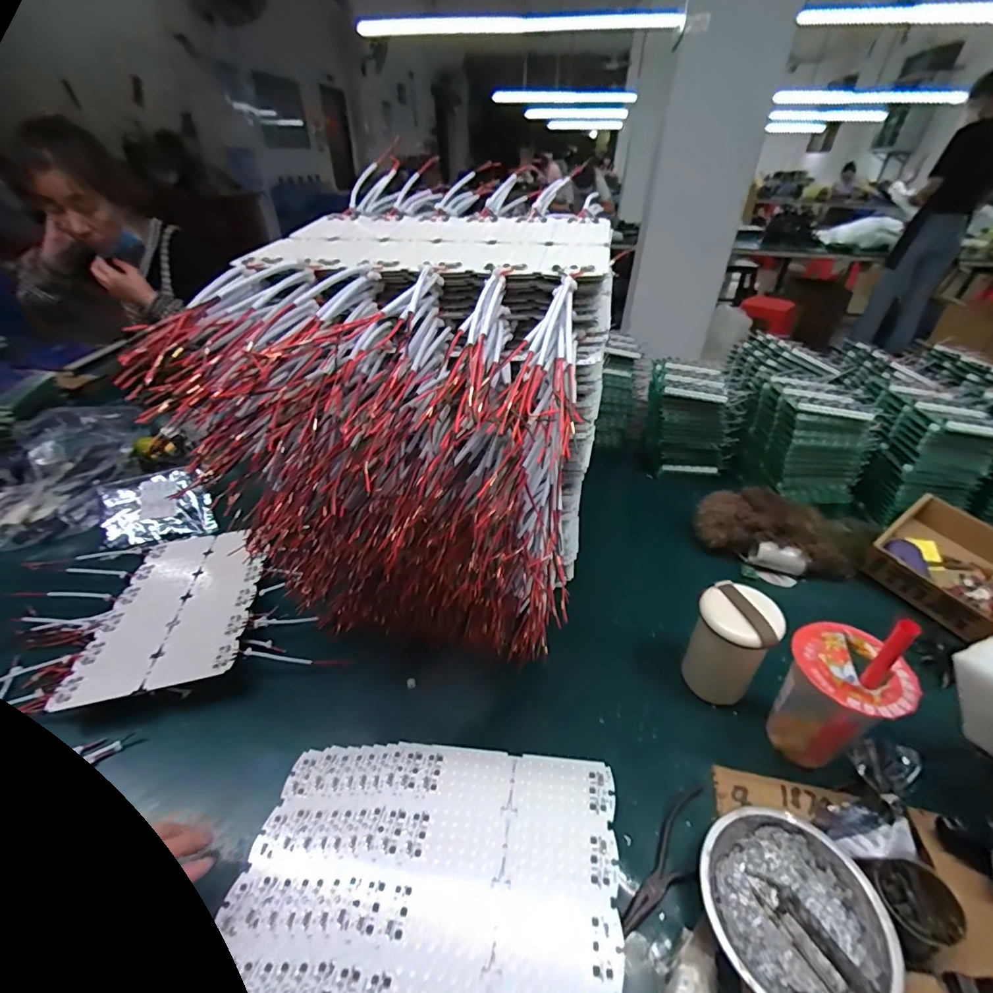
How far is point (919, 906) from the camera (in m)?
0.330
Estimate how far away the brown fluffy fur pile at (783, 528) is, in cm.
67.1
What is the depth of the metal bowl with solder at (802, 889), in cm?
35.2
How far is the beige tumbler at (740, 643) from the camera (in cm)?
49.7
